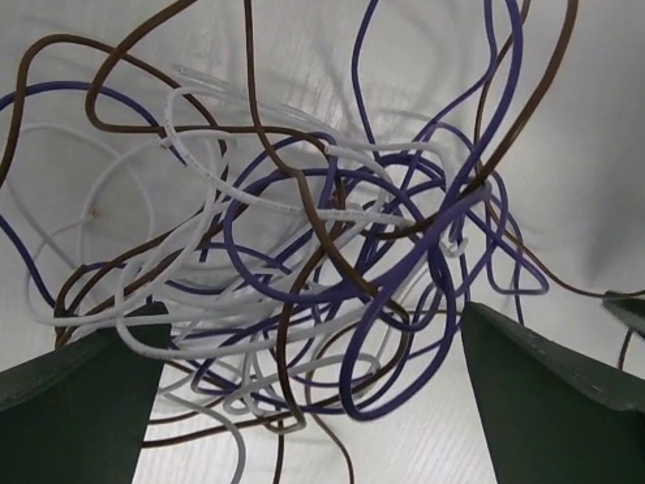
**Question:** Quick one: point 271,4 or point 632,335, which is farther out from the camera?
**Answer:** Looks like point 632,335.

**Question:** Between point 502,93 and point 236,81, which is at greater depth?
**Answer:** That's point 502,93.

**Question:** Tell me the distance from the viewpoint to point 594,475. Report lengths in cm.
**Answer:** That's 7.7 centimeters.

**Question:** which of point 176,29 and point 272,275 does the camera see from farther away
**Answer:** point 272,275

